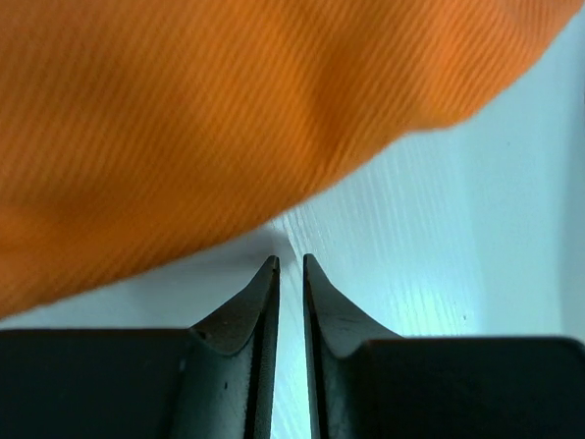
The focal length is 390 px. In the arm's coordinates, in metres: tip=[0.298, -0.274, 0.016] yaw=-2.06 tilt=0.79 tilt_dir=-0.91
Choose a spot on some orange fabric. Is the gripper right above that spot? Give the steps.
Orange fabric: at (154, 116)
Where the gripper would land: (281, 259)
Gap right in the picture ≈ -0.046 m
Gap up in the picture ≈ 0.054 m
Picture right, in the arm's axes = (cos(yaw), sin(yaw)) = (cos(-2.06), sin(-2.06)) = (-0.470, -0.883)
Picture up, in the arm's axes = (-sin(yaw), cos(yaw)) = (0.883, -0.470)
Move = gap right × picture right + gap up × picture up = -0.046 × (-0.470, -0.883) + 0.054 × (0.883, -0.470) = (0.069, 0.015) m
Target = tip + move = (0.298, -0.274) + (0.069, 0.015) = (0.367, -0.259) m
Length of the move = √(0.069² + 0.015²) = 0.071 m
Lined up (within 0.02 m)? 0.071 ≥ 0.02, so no
